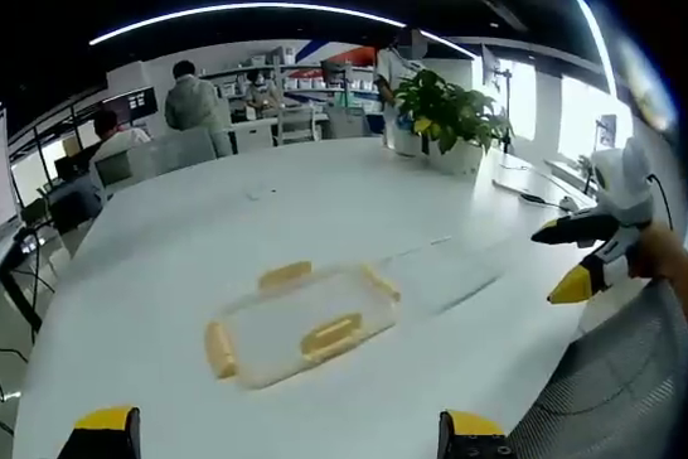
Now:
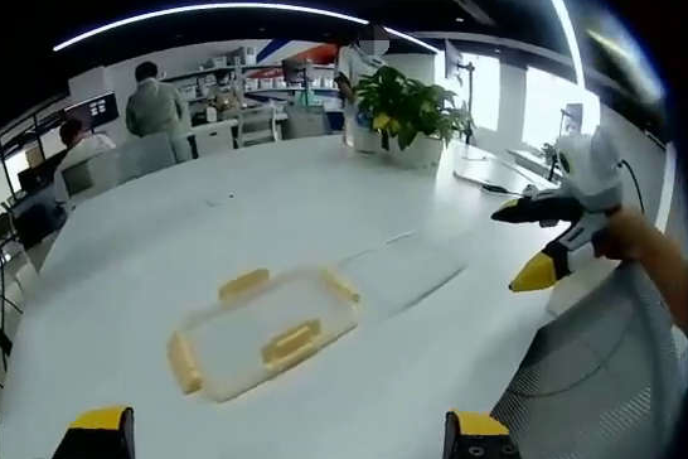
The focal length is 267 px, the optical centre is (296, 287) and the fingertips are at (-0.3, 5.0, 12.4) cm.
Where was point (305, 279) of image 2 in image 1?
[345, 274]
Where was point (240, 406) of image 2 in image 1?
[274, 395]
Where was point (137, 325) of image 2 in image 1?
[173, 310]
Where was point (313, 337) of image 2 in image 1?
[353, 330]
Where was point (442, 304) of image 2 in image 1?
[480, 310]
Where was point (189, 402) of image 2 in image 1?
[222, 388]
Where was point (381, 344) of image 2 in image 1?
[418, 344]
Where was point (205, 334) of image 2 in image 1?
[243, 321]
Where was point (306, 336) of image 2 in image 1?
[347, 329]
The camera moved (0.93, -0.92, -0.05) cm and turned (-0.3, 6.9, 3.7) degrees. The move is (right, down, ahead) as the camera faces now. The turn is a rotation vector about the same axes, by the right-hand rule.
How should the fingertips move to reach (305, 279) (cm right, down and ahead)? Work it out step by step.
Match in image 1: (345, 274)
Lens distortion: small
With the camera's turn undone = (345, 274) rotated by (0.3, -6.9, -3.7) degrees = (311, 271)
Disparity in y = 271 − 279 = -8 px, too small to triangulate
Depth by eye ≈ 32.8 cm
Right of the camera ≈ 1.2 cm
Down from the camera ≈ -1.1 cm
From the fingertips = (right, down, depth) − fingertips = (1.2, -1.1, 32.8) − (-0.3, 5.0, 12.4) = (1.5, -6.1, 20.4) cm
Between the fingers? no
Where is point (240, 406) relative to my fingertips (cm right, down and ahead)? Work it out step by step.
Match in image 1: (274, 395)
Lens distortion: small
With the camera's turn undone = (274, 395) rotated by (0.3, -6.9, -3.7) degrees = (248, 397)
Disparity in y = 397 − 406 = -9 px, too small to triangulate
Depth by eye ≈ 20.6 cm
Right of the camera ≈ -4.7 cm
Down from the camera ≈ 10.0 cm
From the fingertips = (right, down, depth) − fingertips = (-4.7, 10.0, 20.6) − (-0.3, 5.0, 12.4) = (-4.4, 5.0, 8.2) cm
Between the fingers? no
